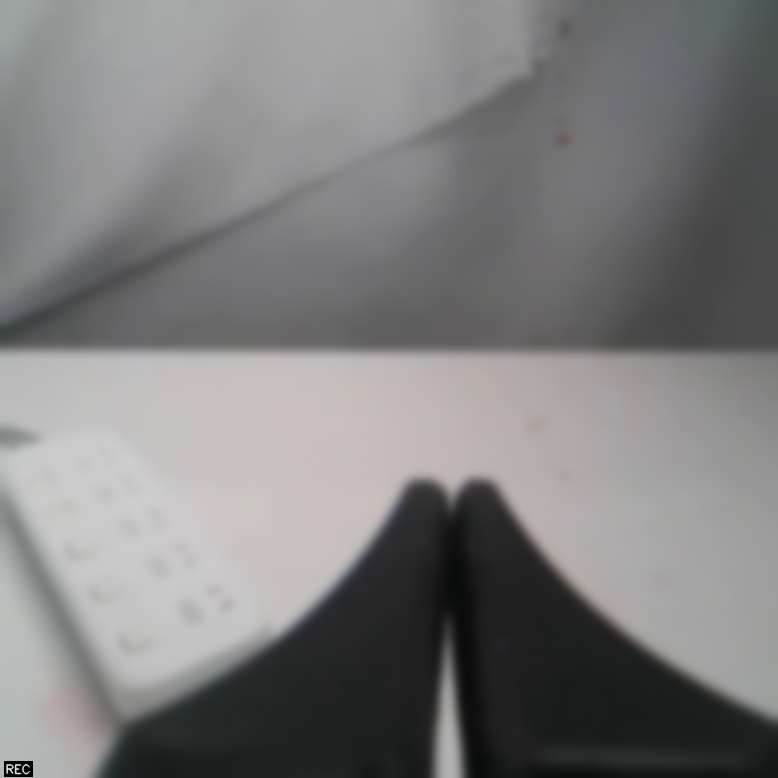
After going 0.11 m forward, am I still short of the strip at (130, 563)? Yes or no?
Yes
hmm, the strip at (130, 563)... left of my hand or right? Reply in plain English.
Compared with the jaws, the strip at (130, 563) is off to the left.
